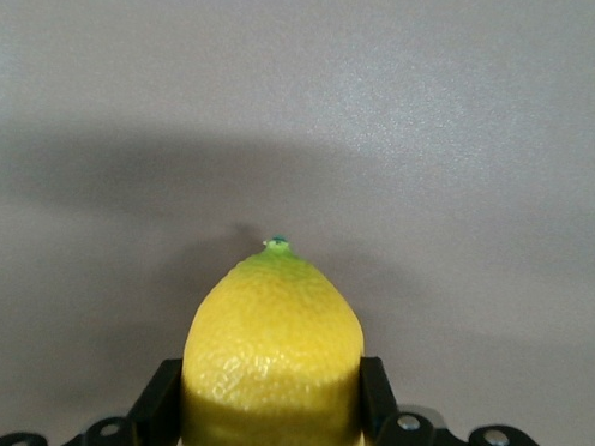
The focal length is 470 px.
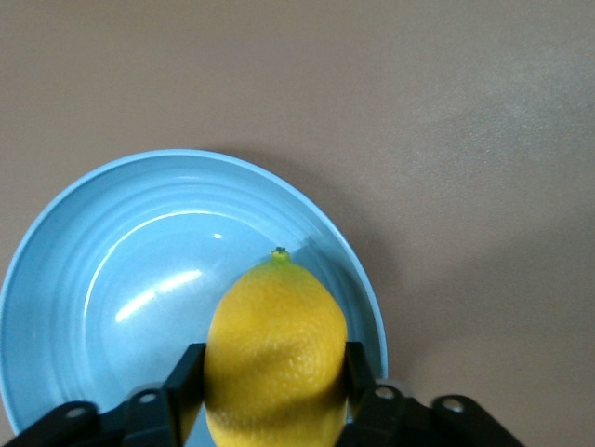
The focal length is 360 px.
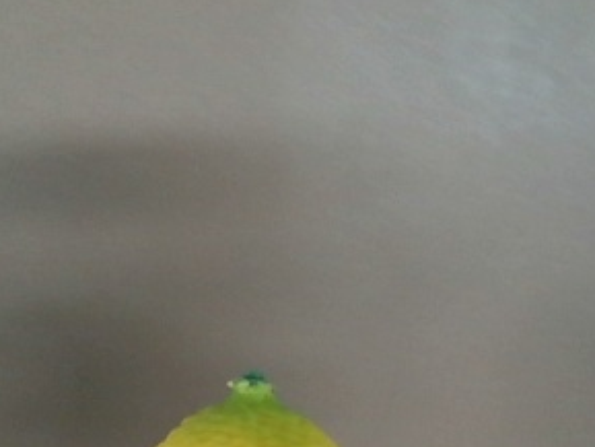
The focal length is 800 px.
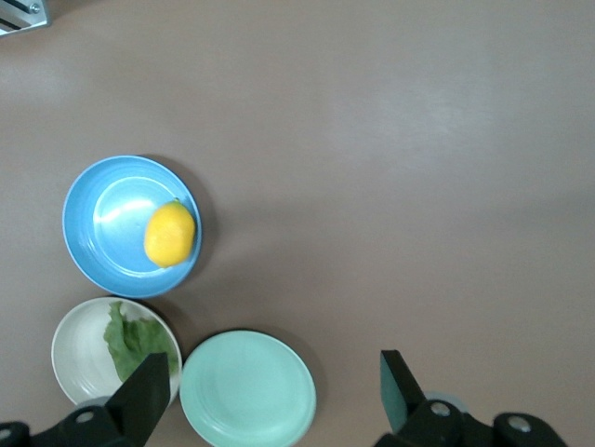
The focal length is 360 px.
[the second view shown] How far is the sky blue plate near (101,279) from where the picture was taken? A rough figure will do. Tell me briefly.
19 centimetres from the camera.
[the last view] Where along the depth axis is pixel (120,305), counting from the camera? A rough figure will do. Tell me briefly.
The depth is 51 centimetres.
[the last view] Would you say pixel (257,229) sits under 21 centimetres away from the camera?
No
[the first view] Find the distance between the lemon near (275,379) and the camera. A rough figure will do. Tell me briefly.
Estimated at 13 centimetres.
